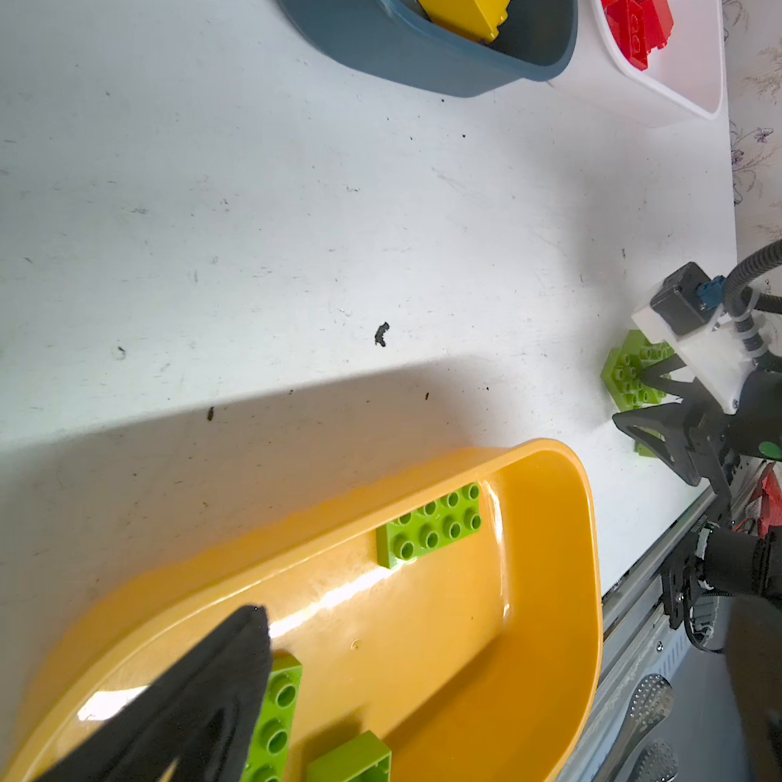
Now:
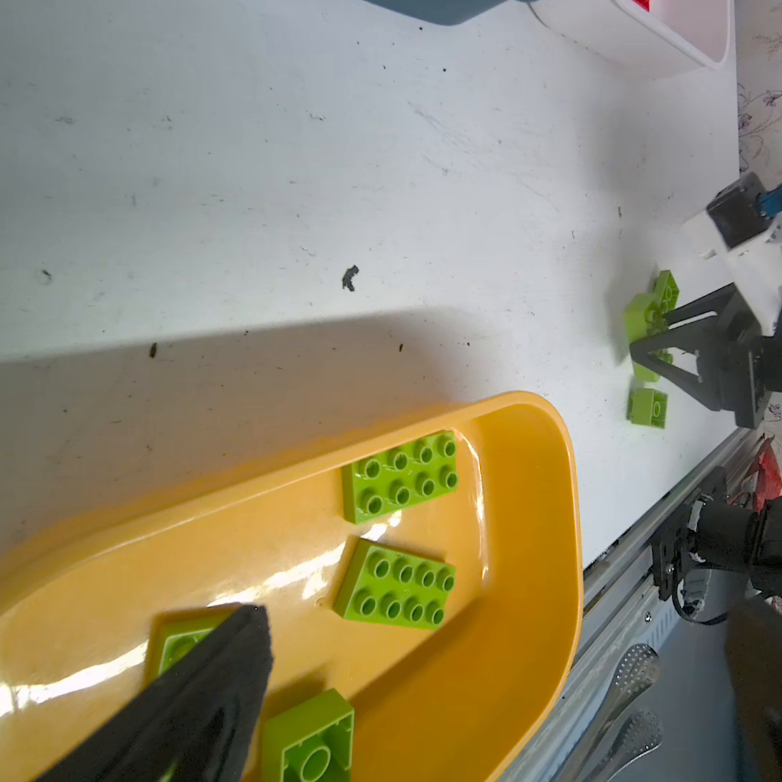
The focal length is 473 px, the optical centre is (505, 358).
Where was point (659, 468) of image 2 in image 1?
[666, 497]
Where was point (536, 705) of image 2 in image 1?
[561, 740]
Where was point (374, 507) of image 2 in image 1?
[406, 552]
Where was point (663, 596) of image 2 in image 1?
[673, 624]
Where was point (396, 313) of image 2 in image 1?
[423, 364]
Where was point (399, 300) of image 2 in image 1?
[425, 351]
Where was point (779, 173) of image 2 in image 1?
[771, 205]
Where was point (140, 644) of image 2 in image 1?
hidden
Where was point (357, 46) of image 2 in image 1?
[387, 122]
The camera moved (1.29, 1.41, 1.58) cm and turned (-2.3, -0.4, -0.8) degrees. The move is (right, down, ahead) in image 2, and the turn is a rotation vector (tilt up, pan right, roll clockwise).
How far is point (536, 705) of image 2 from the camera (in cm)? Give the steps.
Match in image 1: (561, 740)
Lens distortion: small, but non-square pixels can throw off triangulation
Depth ≈ 24.6 cm
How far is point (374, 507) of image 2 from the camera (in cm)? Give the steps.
Match in image 1: (406, 552)
Lens distortion: small, but non-square pixels can throw off triangulation
Depth ≈ 22.8 cm
